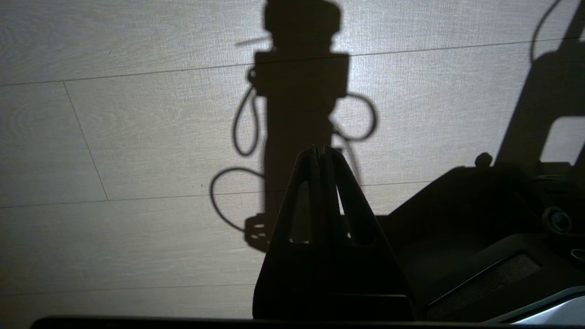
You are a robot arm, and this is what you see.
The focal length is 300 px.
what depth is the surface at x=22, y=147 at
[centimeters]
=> About 47.3 centimetres.
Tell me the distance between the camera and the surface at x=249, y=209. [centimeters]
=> About 50.2 centimetres.
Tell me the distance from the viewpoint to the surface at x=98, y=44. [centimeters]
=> About 40.5 centimetres.
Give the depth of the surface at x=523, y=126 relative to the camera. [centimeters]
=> About 43.4 centimetres.
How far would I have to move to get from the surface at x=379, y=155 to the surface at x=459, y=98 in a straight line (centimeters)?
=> About 13.5 centimetres.
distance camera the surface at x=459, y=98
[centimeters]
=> About 42.1 centimetres.
